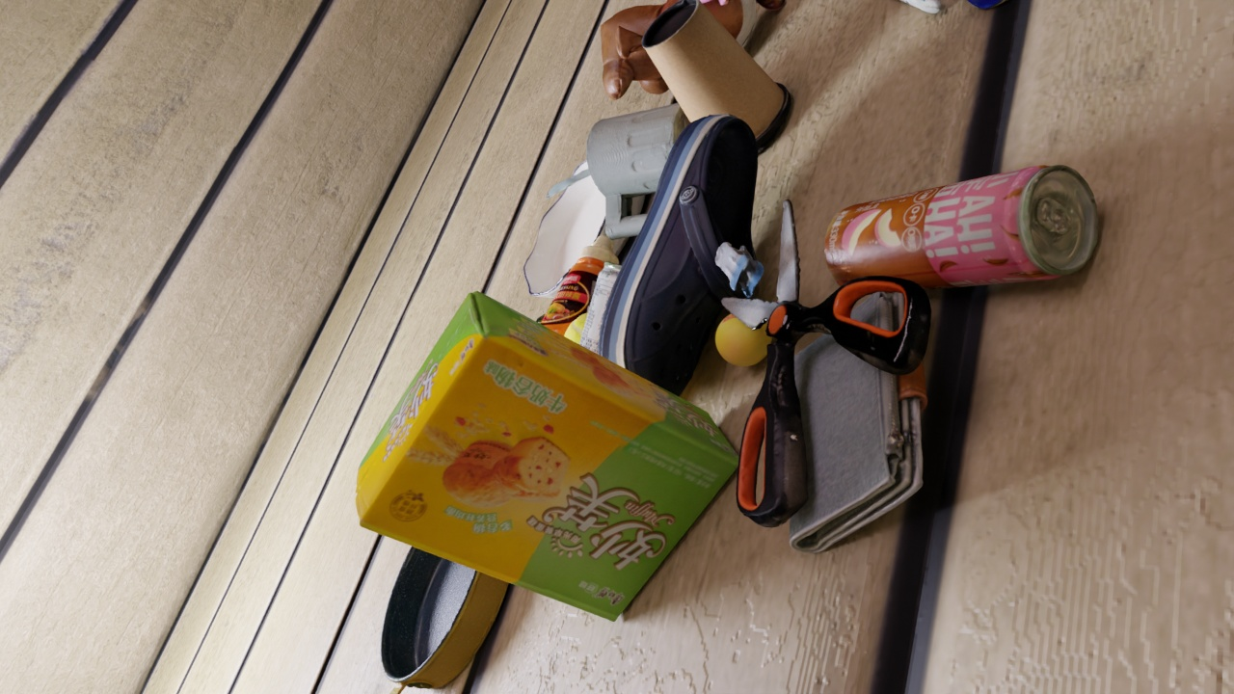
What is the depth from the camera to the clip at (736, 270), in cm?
60.0
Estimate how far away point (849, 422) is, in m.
0.484
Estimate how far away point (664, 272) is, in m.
0.640
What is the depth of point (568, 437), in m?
0.566
